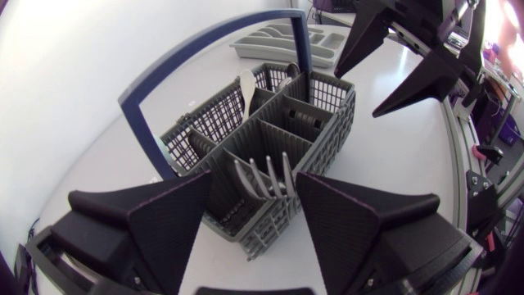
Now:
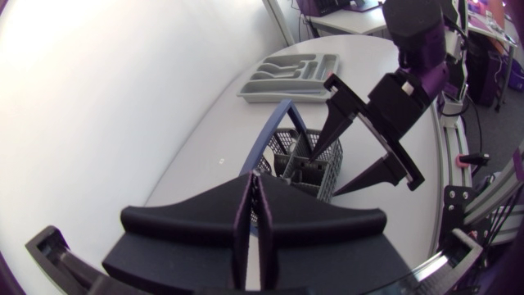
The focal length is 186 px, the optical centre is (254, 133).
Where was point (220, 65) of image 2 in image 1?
[219, 21]
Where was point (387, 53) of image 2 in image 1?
[396, 50]
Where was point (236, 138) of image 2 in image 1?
[215, 84]
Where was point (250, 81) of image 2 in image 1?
[247, 36]
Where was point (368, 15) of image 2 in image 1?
hidden
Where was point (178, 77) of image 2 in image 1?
[172, 15]
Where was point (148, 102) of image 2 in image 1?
[133, 28]
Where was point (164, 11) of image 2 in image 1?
out of view
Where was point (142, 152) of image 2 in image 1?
[107, 81]
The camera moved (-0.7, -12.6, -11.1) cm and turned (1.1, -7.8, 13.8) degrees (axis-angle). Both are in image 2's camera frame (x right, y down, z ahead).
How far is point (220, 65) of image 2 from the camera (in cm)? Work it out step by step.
In image 1: (219, 21)
Lens distortion: too large to triangulate
Depth by eye ~ 90.2 cm
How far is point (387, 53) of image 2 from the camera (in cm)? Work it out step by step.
In image 1: (396, 50)
Lens distortion: too large to triangulate
Depth by eye ~ 56.5 cm
